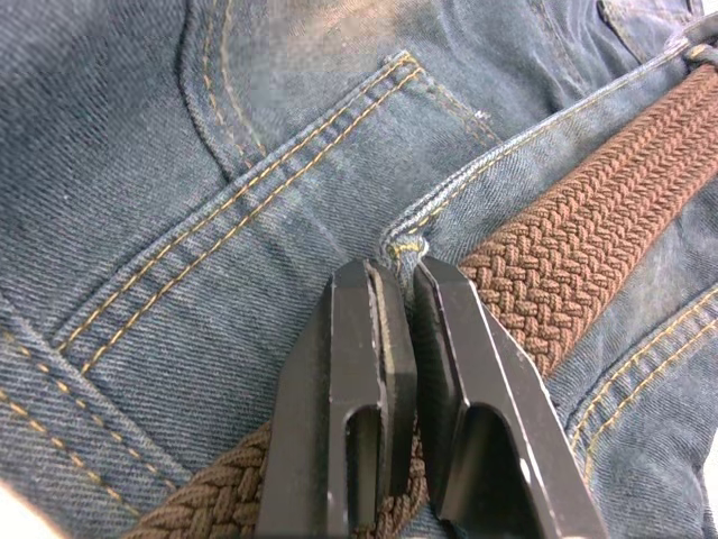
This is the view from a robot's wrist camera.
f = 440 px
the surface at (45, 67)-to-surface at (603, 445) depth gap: 0.036 meters
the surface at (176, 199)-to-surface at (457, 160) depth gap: 0.034 meters
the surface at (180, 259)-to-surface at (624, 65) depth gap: 0.104 meters
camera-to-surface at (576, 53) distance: 0.184 meters
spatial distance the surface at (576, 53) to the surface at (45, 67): 0.191 meters
